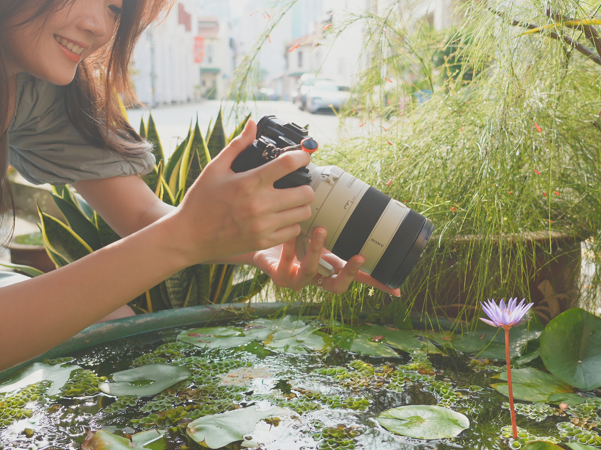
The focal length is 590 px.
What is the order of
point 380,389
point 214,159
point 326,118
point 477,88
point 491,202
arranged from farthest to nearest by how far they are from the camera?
point 326,118
point 477,88
point 491,202
point 380,389
point 214,159

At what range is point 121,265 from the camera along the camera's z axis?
668 mm

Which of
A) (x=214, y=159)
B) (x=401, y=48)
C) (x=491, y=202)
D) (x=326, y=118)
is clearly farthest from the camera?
(x=326, y=118)

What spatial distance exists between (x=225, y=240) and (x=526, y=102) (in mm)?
614

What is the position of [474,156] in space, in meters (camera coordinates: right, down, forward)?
(0.33, -0.13, 1.06)

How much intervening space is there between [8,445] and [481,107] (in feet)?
3.08

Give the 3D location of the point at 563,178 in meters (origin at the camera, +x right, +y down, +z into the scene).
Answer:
(0.51, -0.09, 1.08)

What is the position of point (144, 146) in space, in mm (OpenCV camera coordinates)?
(-300, -155, 1175)

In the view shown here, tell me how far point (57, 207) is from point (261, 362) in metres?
0.95

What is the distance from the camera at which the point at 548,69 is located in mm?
1048

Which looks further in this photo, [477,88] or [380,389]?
[477,88]

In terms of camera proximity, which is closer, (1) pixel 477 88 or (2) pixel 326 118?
(1) pixel 477 88

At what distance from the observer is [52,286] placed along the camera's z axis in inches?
26.3

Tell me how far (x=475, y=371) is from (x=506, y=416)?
0.14 metres

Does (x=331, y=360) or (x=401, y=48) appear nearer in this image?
(x=331, y=360)

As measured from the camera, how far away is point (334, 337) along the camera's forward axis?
39.9 inches

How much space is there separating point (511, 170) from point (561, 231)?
165 mm

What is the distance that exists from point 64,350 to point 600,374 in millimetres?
799

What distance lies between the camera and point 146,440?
0.69 m

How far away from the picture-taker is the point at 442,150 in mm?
1162

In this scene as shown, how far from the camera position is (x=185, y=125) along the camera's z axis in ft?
24.7

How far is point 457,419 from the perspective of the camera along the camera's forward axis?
2.27 ft

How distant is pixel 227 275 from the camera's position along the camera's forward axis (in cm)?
137
